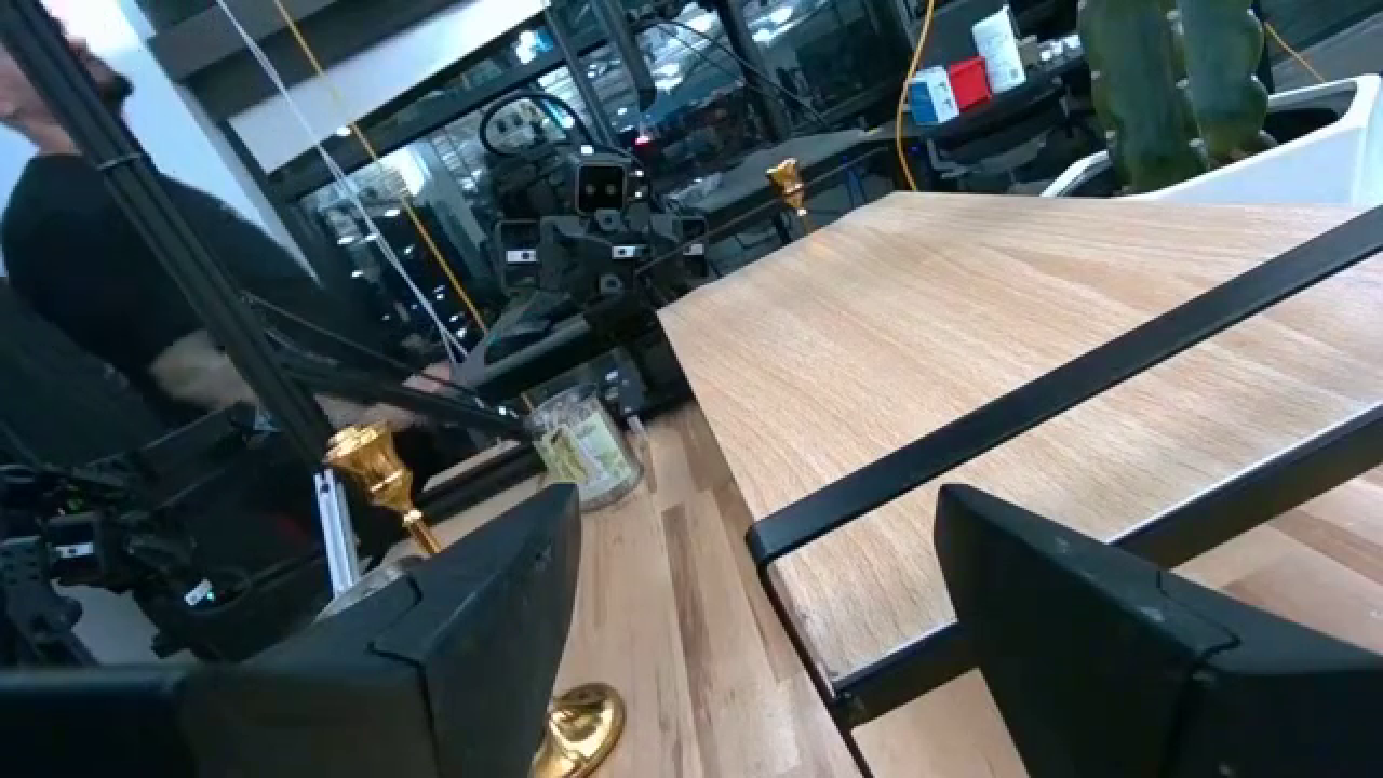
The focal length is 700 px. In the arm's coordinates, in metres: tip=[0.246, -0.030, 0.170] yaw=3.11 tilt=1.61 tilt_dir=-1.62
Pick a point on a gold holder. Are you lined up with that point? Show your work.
Gold holder: at (584, 731)
Where the gripper would land if lowered vertically: (860, 688)
Error right in the image ≈ -0.162 m
Error up in the image ≈ 0.189 m, after correcting for the viewing angle (in raw pixels, the point is below the landing spot)
Image right, in the arm's axes = (cos(yaw), sin(yaw)) = (cos(3.11), sin(3.11)) = (-1.000, 0.032)
Image up, in the arm's axes = (-sin(yaw), cos(yaw)) = (-0.032, -1.000)
Move = error right × image right + error up × image up = -0.162 × (-1.000, 0.032) + 0.189 × (-0.032, -1.000) = (0.156, -0.194) m
New position = tip + move = (0.246, -0.030) + (0.156, -0.194) = (0.402, -0.224) m
Length of the move = √(0.156² + (-0.194)²) = 0.249 m
Lined up (within 0.02 m)? 0.249 ≥ 0.02, so no
